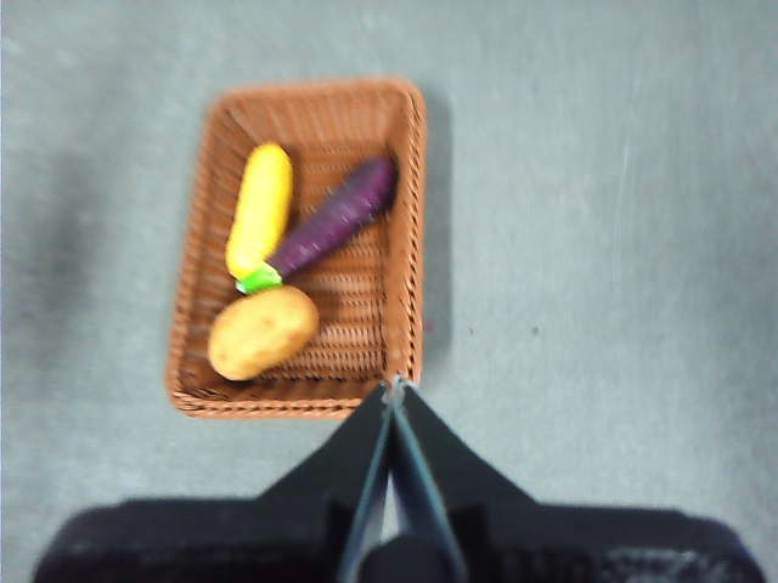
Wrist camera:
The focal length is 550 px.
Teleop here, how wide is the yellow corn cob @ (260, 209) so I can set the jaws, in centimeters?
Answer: Around 4.6 cm, I'd say.
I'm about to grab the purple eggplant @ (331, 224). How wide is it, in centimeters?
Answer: I'd estimate 3.4 cm.
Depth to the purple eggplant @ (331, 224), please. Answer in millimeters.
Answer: I'd estimate 450 mm.
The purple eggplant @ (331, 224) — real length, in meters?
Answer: 0.155 m.
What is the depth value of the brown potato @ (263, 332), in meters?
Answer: 0.410 m from the camera.
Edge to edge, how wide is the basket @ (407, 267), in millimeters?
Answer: My estimate is 191 mm.
